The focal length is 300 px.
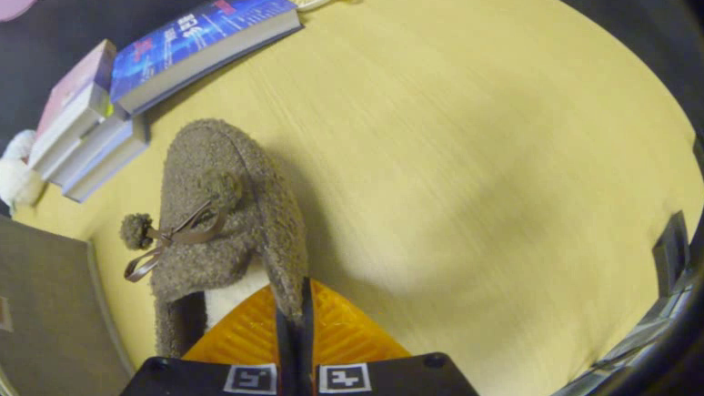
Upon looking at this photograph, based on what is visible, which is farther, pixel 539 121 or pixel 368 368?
pixel 539 121

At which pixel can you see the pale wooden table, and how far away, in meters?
[482,134], 0.227 meters

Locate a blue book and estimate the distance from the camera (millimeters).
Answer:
(204, 41), 277 millimeters

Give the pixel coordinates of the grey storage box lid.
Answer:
[36, 316]

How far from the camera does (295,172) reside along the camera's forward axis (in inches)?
9.69

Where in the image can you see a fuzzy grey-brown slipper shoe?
[223,216]

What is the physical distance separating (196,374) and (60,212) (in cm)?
47.7

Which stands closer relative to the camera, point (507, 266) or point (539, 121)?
point (507, 266)

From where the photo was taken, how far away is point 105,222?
0.274m

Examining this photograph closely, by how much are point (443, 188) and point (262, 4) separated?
35.1cm

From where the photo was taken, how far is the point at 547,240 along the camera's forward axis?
0.622ft

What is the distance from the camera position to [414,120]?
0.243 meters

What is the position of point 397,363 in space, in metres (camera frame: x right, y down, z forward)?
(0.016, 0.057, 0.076)

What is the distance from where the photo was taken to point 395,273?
0.670 ft

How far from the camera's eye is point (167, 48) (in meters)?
0.285

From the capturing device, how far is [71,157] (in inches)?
9.87

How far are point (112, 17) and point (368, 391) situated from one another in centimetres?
81.4

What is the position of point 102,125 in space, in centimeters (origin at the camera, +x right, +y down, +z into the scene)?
(-29.3, -9.5, 25.3)

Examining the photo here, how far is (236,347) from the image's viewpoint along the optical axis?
8.7 cm

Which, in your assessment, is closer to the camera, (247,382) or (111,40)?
(247,382)

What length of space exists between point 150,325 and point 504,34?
1.703ft
